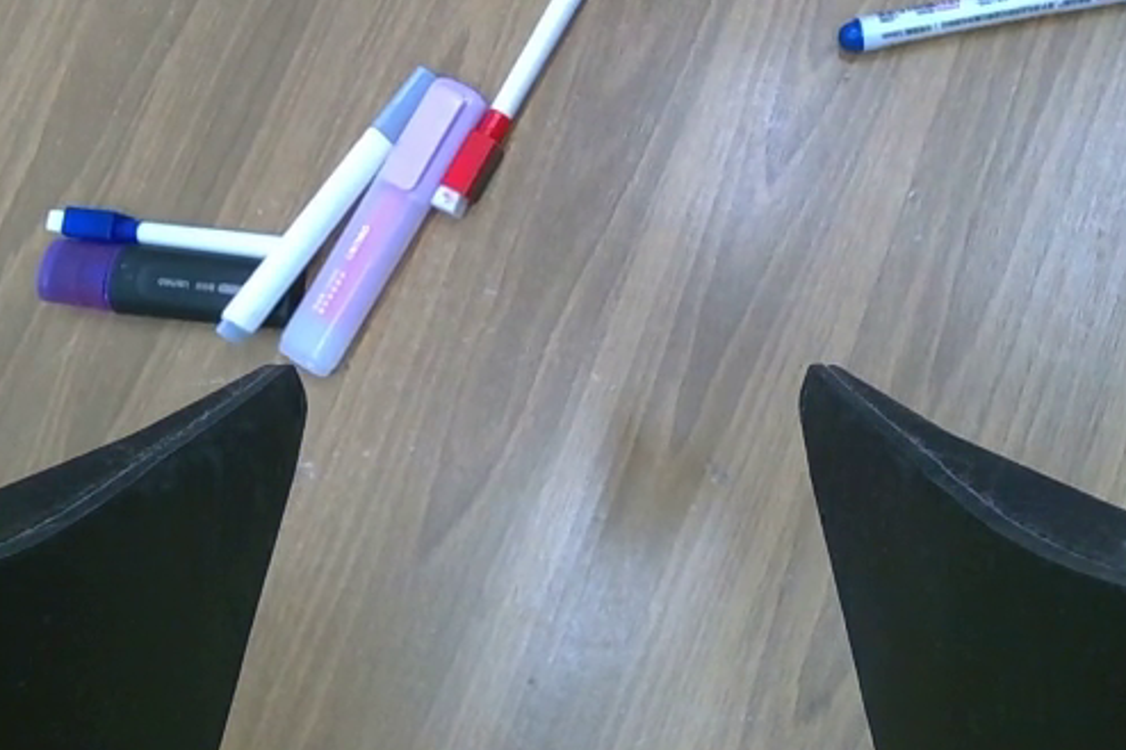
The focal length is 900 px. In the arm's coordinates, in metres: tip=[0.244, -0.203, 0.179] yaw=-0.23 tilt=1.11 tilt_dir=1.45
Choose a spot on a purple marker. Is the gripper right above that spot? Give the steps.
Purple marker: at (377, 240)
Spot straight below the gripper: (672, 436)
Gap right in the image ≈ -0.103 m
Gap up in the image ≈ 0.070 m
Image right, in the arm's axes = (cos(yaw), sin(yaw)) = (cos(-0.23), sin(-0.23)) = (0.974, -0.228)
Image up, in the arm's axes = (-sin(yaw), cos(yaw)) = (0.228, 0.974)
Move = gap right × image right + gap up × image up = -0.103 × (0.974, -0.228) + 0.070 × (0.228, 0.974) = (-0.084, 0.092) m
Goal = tip + move = (0.244, -0.203) + (-0.084, 0.092) = (0.160, -0.111) m
Distance to move = √((-0.084)² + 0.092²) = 0.125 m
Lined up (within 0.02 m)? 0.125 ≥ 0.02, so no
